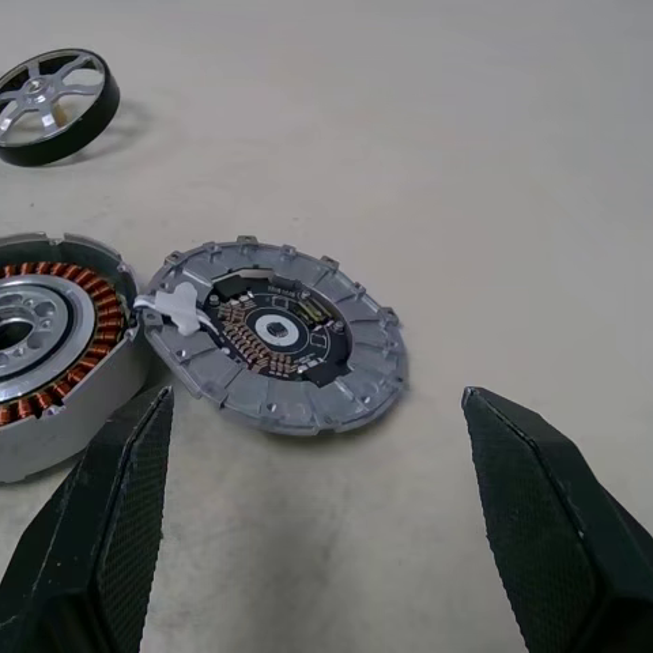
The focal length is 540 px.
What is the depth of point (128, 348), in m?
0.148
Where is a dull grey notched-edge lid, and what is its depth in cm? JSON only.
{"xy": [270, 404], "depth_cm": 13.9}
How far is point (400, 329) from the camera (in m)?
0.182
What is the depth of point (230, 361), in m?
0.147
